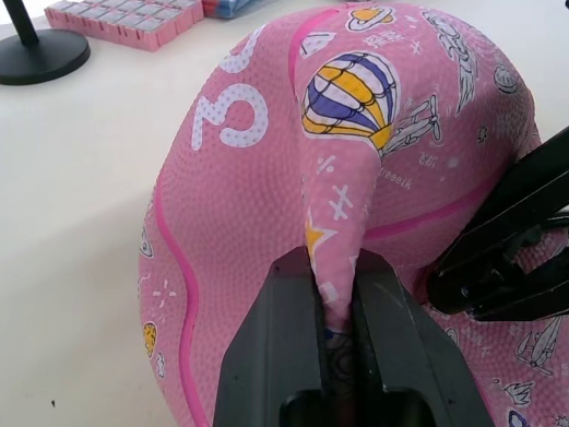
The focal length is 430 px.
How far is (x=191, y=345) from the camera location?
0.123m

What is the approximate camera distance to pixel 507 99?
11.8 cm

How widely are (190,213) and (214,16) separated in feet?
1.379

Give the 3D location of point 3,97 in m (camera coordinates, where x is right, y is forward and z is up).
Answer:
(-0.244, 0.373, 0.101)

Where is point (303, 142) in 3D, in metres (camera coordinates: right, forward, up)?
(0.004, 0.085, 0.014)

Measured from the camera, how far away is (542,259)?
0.141 m

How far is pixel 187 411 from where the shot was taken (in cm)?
12.2

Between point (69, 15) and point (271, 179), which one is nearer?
point (271, 179)

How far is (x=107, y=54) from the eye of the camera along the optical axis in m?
0.426

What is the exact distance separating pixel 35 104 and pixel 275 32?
13.26 inches

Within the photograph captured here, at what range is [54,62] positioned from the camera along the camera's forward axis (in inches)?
15.50

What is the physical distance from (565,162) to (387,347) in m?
0.092

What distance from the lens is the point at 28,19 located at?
0.395 metres

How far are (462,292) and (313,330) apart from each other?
3.34 inches

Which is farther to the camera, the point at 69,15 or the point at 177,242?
the point at 69,15

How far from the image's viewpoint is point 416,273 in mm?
130

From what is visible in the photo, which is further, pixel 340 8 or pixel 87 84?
pixel 87 84
